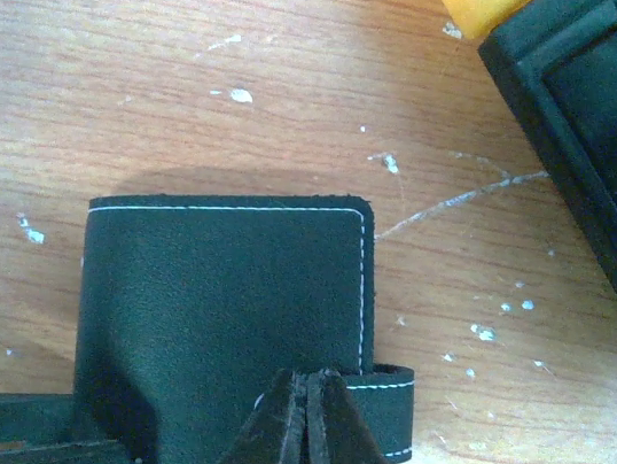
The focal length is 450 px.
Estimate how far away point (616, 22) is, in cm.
8.9
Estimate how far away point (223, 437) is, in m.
0.102
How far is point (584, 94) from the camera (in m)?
0.097
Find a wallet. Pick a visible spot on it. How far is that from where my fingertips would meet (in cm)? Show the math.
Where the fingertips would meet: pixel (311, 388), depth ~ 9.6 cm
Wallet: pixel (211, 294), depth ~ 10.5 cm
Forward = object depth - fingertip depth = 10.5 - 9.6 = 0.9 cm
Right of the fingertips ~ -2.3 cm
Down from the fingertips ~ -1.9 cm
Total distance = sqrt(forward**2 + right**2 + down**2) = sqrt(0.9**2 + (-2.3)**2 + (-1.9)**2) = 3.1 cm
